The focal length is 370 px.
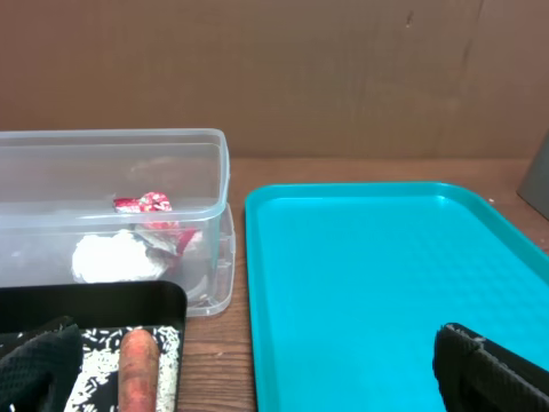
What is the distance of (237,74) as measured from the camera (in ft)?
1.813

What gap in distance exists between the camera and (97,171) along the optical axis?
1.400 feet

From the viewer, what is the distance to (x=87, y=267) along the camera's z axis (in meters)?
0.279

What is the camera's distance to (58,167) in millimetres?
418

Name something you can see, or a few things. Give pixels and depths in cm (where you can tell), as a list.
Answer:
- tub (213, 172)
- carrot (137, 366): 24.0 cm

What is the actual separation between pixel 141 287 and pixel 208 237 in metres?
0.068

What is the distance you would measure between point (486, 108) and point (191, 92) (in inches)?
18.45

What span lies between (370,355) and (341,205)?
229 millimetres

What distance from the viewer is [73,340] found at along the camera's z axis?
90mm

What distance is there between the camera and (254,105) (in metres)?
0.579

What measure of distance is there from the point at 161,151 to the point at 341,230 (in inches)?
8.91

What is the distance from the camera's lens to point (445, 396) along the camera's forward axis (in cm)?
9.3

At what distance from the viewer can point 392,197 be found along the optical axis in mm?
510

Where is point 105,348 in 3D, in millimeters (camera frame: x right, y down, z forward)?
(-131, 110, 281)

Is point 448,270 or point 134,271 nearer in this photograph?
point 134,271

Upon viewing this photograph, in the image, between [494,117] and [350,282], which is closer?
[350,282]

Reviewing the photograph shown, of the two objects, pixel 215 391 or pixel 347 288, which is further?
pixel 347 288

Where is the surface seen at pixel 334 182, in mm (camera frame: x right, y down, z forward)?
(81, -32, 507)
